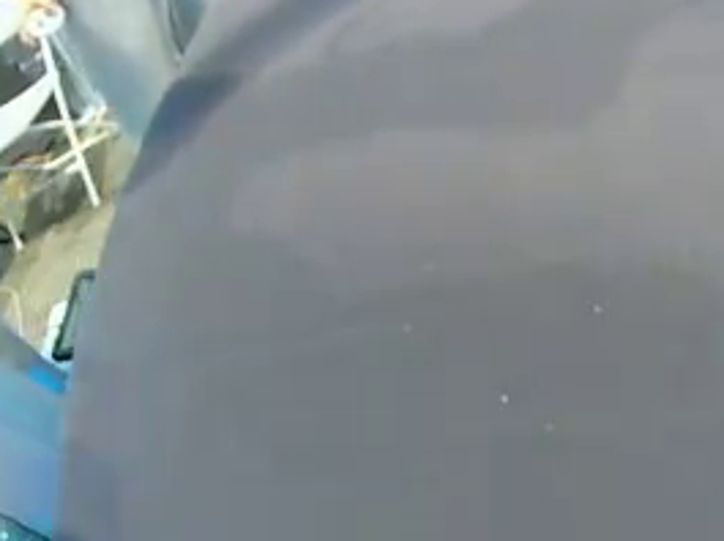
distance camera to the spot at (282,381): 31.4 centimeters
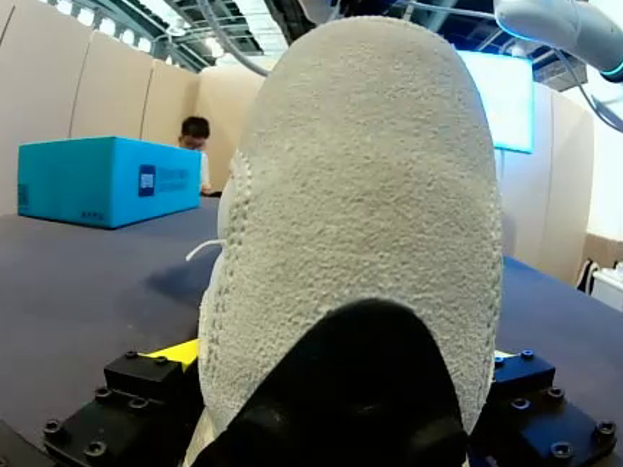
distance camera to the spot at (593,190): 208.2 centimeters
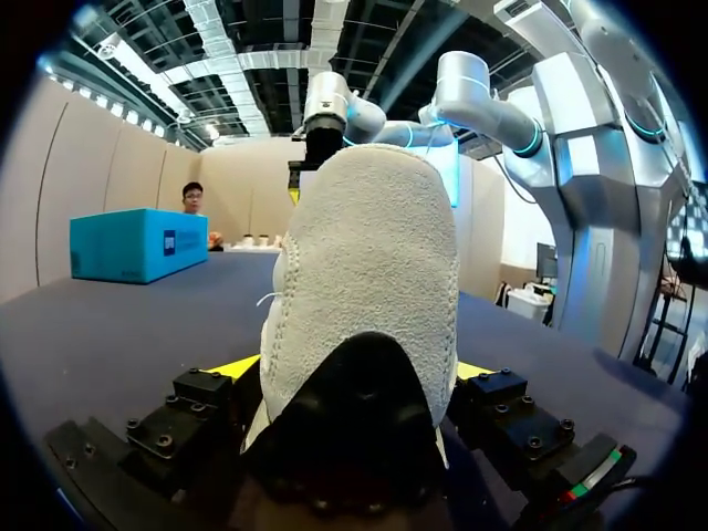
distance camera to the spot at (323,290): 6.5 centimeters
